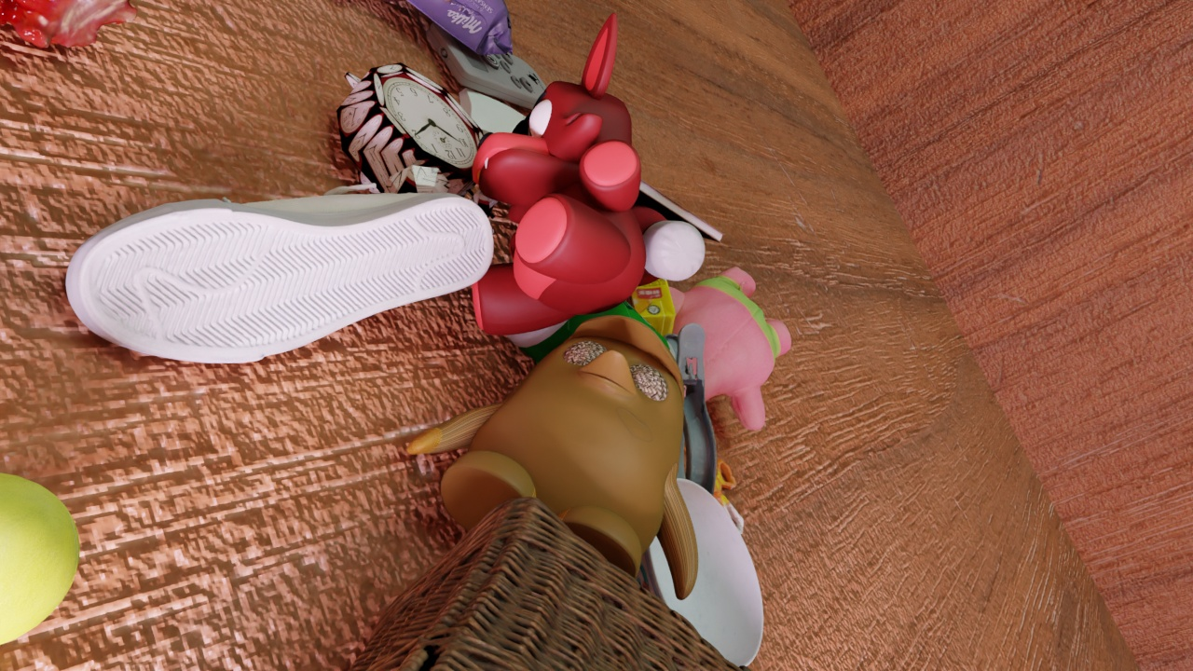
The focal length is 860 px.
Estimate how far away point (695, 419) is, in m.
0.72
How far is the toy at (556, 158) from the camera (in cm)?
61.0
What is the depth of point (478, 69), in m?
0.86
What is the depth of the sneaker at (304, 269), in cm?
51.0
